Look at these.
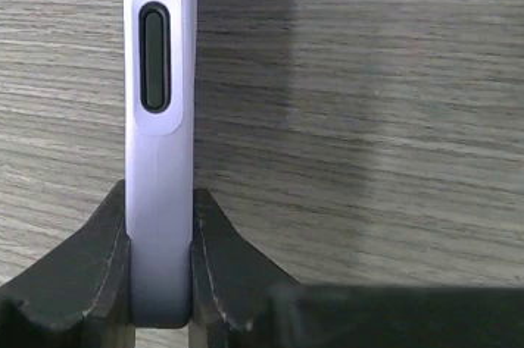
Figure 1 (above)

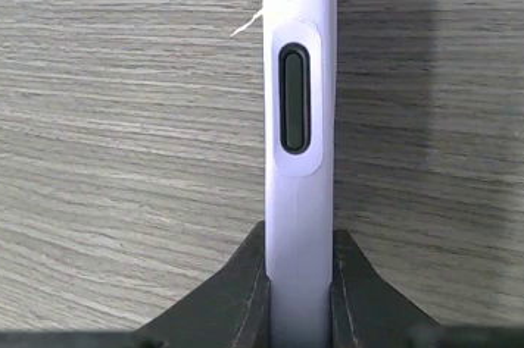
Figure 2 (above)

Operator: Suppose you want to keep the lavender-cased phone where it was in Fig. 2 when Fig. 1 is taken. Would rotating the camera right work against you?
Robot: yes
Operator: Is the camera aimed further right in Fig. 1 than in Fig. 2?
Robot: yes
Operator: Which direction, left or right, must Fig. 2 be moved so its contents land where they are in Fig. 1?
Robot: left
